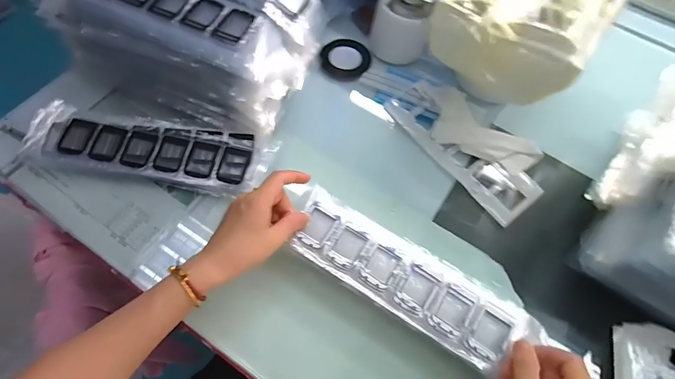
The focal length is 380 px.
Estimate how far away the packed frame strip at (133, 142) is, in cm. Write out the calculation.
Edge pixels: (27, 130), (262, 173)
Physical size ≈ 30.9 cm
Apparent size = √((262 − 27)² + (173 − 130)²) = 239 px
Distance = focal length × physical size ÷ apparent size = 380 × 30.9 ÷ 239 = 49.1 cm
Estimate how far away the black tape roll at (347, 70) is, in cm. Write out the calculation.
Edge pixels: (318, 59), (371, 59)
Physical size ≈ 8.2 cm
Apparent size = 371 − 318 = 53 px
Distance = focal length × physical size ÷ apparent size = 380 × 8.2 ÷ 53 = 58.8 cm
